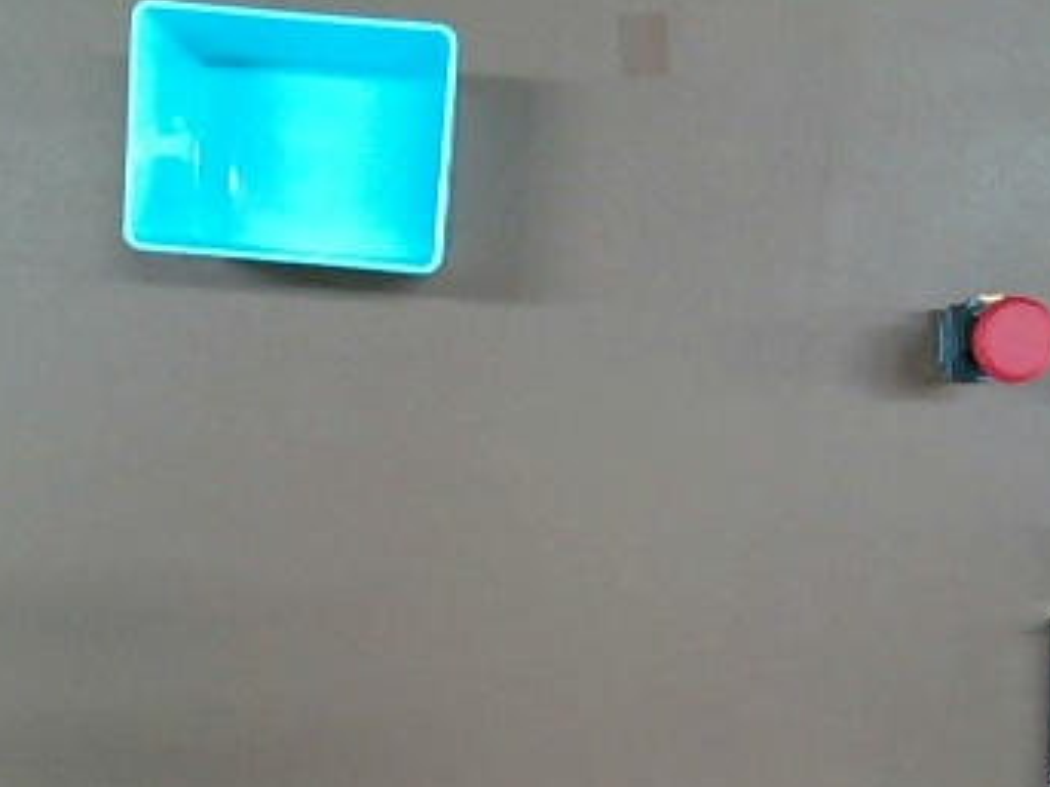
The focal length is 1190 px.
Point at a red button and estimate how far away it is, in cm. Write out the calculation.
Location: (1014, 341)
Edge pixels: (1016, 295), (1016, 381)
Apparent span = 381 - 295 = 86 px
Physical span ~ 3.8 cm
Depth = focal length * physical span / apparent span = 1190 * 3.8 / 86 = 52.6 cm
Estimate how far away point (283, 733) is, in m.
0.63
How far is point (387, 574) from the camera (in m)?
0.62
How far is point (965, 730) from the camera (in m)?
0.63
